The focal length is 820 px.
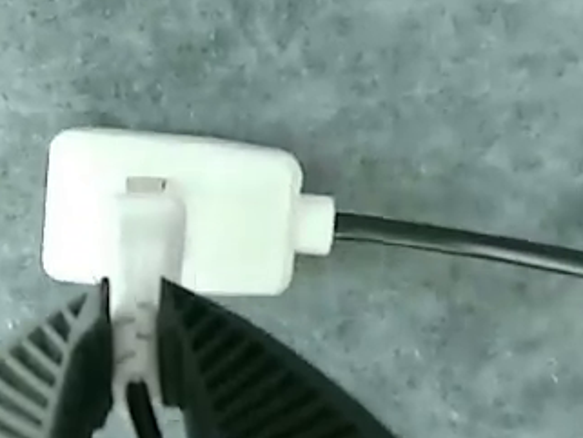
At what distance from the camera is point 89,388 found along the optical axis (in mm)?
110

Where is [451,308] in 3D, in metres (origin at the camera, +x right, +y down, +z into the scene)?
(0.032, 0.018, 0.172)

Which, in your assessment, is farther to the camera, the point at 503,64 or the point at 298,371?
the point at 503,64

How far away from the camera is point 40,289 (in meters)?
0.166

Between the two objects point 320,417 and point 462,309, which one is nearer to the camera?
point 320,417

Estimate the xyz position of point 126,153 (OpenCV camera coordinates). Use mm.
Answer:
(-28, -11, 138)

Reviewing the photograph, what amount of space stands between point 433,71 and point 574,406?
0.076 metres

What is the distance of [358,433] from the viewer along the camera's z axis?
0.093 meters

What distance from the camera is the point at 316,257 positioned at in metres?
0.166

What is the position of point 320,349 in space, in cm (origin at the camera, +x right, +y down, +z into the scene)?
(0.6, 2.7, 17.3)

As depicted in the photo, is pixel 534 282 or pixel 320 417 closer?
pixel 320 417

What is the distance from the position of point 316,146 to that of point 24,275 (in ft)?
0.214

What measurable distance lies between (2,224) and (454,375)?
97mm

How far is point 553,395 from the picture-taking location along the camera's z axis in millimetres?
178

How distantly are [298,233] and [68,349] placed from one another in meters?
0.055

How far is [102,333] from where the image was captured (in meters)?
0.119

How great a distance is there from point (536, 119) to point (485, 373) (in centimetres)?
5.3

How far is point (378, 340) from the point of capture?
0.567 feet

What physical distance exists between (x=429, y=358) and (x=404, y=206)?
33 millimetres

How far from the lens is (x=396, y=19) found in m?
0.154

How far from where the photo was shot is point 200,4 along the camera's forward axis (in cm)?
15.1
